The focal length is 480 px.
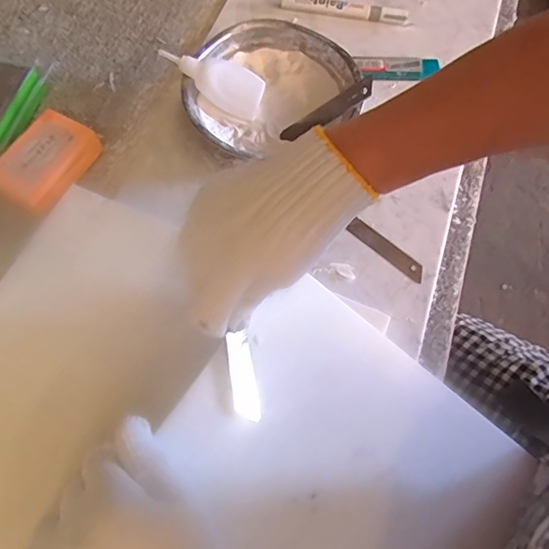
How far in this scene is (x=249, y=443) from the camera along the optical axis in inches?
12.24

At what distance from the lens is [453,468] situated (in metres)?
0.36

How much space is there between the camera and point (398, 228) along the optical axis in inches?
17.27

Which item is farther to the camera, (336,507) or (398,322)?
(398,322)

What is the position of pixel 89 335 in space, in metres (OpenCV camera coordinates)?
(-0.151, 0.049, 0.389)

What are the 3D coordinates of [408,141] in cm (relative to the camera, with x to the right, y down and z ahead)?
(8.1, -8.0, 28.6)

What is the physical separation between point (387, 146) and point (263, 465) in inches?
8.51

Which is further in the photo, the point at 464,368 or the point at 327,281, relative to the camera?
the point at 464,368

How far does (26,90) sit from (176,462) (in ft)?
1.29

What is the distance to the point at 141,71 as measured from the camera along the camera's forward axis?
51.6cm

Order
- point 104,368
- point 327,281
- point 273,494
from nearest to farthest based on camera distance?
point 273,494 → point 104,368 → point 327,281

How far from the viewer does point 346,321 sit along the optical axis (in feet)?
1.20

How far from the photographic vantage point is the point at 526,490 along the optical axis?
14.25 inches

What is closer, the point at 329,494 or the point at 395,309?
the point at 329,494

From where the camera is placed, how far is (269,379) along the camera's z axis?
33.5 centimetres

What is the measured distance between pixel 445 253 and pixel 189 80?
0.929ft

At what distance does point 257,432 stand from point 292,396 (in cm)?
3.7

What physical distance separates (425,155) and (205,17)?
0.38 m

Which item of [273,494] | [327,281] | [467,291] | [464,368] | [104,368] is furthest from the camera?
[467,291]

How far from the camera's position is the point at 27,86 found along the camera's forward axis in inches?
18.52

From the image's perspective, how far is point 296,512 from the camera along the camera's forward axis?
0.31 m

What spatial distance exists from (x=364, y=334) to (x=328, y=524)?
5.33 inches

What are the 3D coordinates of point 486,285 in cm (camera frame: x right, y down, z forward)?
(56.7, 3.1, 127.4)
